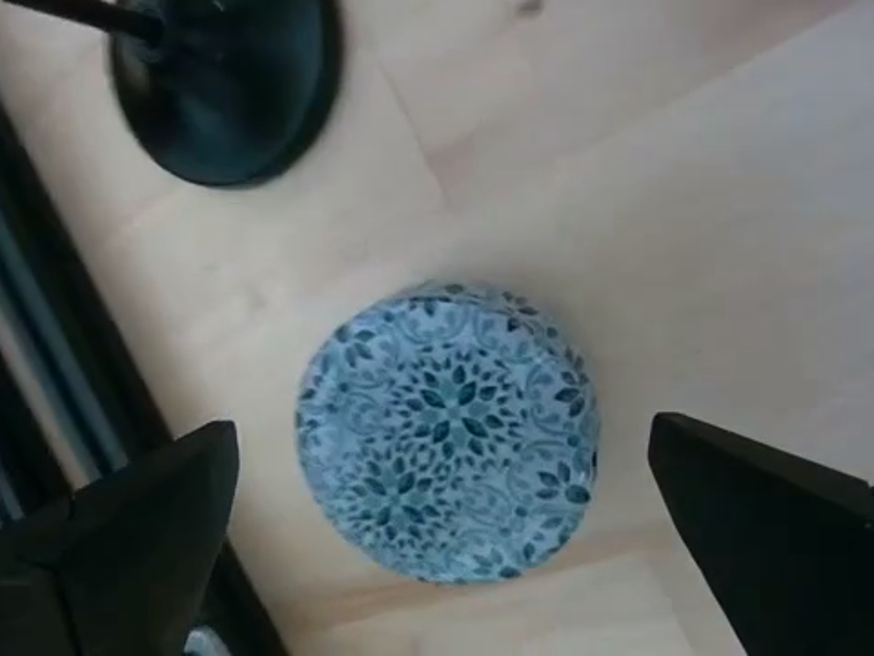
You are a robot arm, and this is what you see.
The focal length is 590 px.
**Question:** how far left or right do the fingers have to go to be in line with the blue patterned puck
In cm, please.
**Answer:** Looks like 0.3 centimeters to the right.

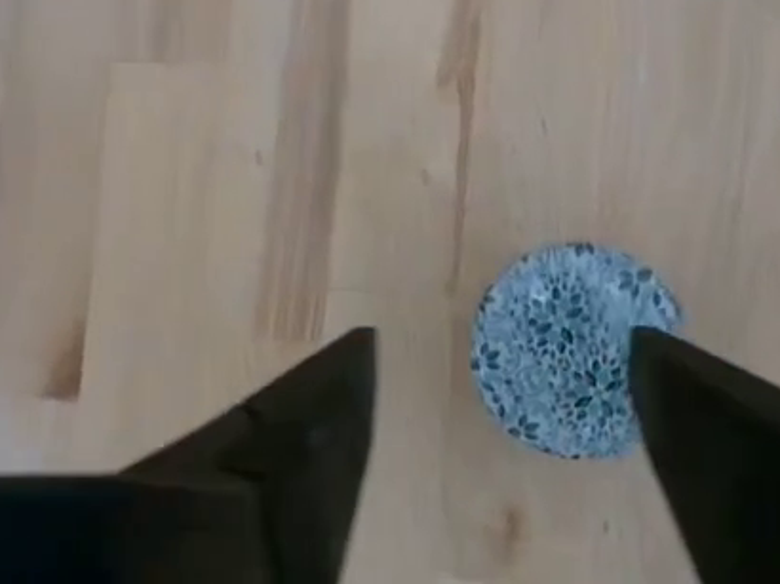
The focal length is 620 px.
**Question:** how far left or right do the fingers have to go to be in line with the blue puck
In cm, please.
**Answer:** Looks like 2.6 centimeters to the right.

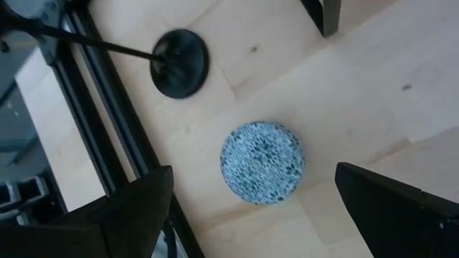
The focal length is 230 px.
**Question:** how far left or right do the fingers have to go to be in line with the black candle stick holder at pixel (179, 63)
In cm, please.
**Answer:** Looks like 6.4 centimeters to the left.

